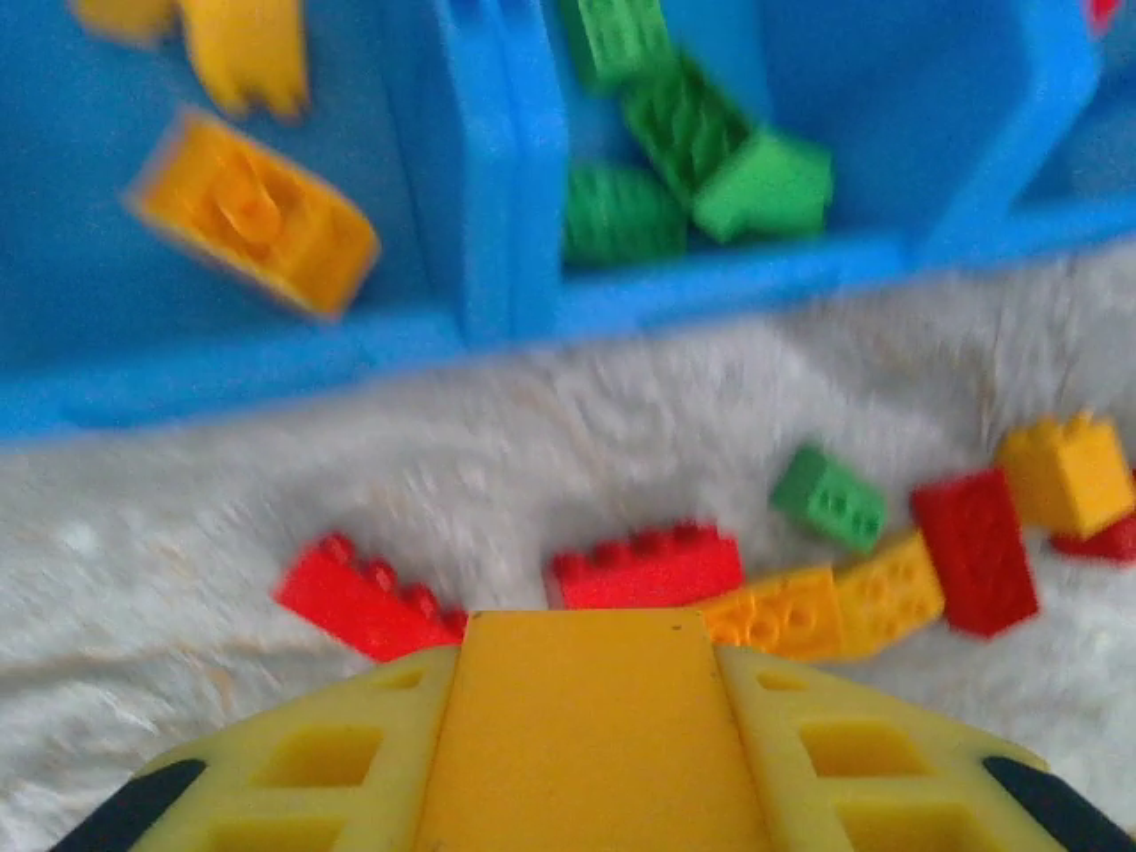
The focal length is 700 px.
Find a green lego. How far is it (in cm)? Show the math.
Location: (616, 36)
Opposite edges: (569, 49), (664, 25)
Size in the image = sqrt((664 - 569)**2 + (49 - 25)**2) = 98 px
Real size ~ 3.5 cm
Depth = focal length * real size / size in the image = 700 * 3.5 / 98 = 25.0 cm
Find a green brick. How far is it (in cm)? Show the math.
Location: (819, 492)
Opposite edges: (787, 472), (881, 531)
Size in the image = sqrt((881 - 787)**2 + (531 - 472)**2) = 111 px
Real size ~ 4.1 cm
Depth = focal length * real size / size in the image = 700 * 4.1 / 111 = 25.9 cm
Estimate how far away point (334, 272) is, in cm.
20.9
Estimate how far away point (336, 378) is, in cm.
19.4
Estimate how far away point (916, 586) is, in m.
0.28
